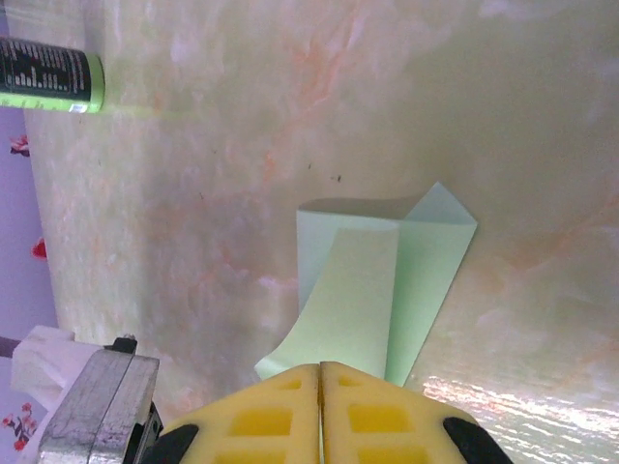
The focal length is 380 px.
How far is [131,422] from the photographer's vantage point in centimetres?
12.1

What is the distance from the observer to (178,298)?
266 mm

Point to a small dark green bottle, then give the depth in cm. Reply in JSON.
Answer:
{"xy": [48, 72], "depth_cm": 28.4}

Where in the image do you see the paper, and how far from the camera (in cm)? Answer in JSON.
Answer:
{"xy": [387, 280], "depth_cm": 13.7}

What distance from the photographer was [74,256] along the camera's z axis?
17.74 inches

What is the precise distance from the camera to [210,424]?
0.064m

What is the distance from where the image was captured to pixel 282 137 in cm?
17.0

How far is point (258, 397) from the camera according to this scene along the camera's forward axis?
7.3cm

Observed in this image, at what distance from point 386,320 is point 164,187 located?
0.188 metres

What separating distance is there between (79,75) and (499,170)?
32.5cm

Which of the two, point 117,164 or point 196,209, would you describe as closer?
point 196,209

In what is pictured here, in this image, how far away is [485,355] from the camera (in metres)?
0.118

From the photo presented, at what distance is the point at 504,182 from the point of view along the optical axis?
0.353ft

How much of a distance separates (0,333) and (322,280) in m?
0.653

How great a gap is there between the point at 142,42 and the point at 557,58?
25.5cm

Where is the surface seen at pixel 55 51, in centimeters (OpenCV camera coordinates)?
(-19.9, -14.1, 28.9)

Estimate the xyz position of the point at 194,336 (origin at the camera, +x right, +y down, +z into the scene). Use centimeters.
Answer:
(-8.0, 7.1, 25.5)

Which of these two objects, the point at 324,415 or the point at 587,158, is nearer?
the point at 324,415

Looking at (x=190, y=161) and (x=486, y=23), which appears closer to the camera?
(x=486, y=23)
